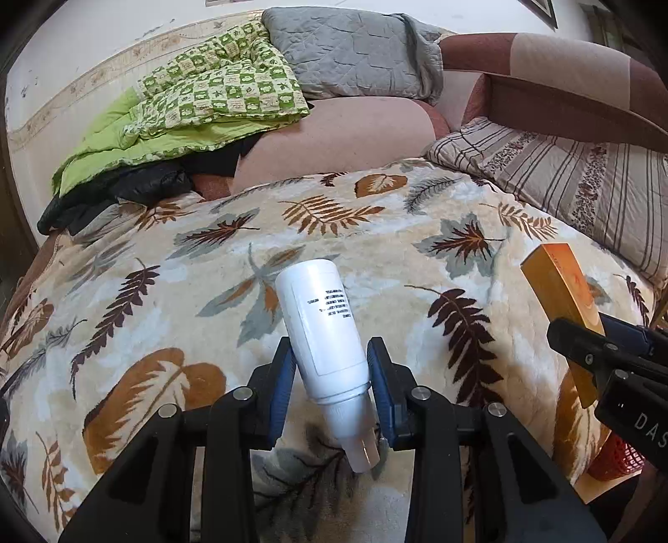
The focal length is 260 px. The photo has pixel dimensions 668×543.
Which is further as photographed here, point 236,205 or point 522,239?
point 236,205

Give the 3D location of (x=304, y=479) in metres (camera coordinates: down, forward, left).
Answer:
(0.116, 0.114, 0.016)

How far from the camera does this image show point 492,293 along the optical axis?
0.230 meters

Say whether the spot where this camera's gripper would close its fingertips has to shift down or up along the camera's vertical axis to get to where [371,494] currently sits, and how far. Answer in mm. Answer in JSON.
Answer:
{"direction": "down", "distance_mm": 87}

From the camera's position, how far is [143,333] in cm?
20.8

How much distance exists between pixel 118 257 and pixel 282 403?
0.428m

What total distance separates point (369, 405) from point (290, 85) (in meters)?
0.640

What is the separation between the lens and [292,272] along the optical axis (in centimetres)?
10.3

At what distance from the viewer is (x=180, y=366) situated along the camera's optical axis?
179 millimetres

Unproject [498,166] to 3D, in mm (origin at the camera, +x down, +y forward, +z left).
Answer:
(-271, 488, -405)

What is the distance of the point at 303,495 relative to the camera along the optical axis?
0.106 metres

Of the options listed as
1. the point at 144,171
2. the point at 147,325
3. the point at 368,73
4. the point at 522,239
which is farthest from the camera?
the point at 368,73

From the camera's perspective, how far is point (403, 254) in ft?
0.993

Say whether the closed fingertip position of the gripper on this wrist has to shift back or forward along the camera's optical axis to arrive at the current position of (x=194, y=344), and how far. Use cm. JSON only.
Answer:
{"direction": "forward", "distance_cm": 7.0}

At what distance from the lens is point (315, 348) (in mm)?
96

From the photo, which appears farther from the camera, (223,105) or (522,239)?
(223,105)

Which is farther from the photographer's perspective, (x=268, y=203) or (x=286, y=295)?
(x=268, y=203)

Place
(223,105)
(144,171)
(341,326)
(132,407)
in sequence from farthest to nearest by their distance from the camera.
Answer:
(223,105) > (144,171) > (132,407) > (341,326)

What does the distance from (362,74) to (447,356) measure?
79.3cm

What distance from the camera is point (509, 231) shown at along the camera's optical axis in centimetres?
32.5

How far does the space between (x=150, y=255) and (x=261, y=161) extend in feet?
1.131

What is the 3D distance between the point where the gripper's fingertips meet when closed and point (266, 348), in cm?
9.0

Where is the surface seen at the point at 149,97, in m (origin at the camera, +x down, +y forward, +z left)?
(-0.507, 0.446, 0.514)

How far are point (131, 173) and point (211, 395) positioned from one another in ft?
1.691

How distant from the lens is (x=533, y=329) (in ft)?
0.608

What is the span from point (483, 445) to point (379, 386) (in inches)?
1.71

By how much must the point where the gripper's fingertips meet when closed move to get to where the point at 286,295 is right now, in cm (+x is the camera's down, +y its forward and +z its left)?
(-2.8, -2.8, 1.8)
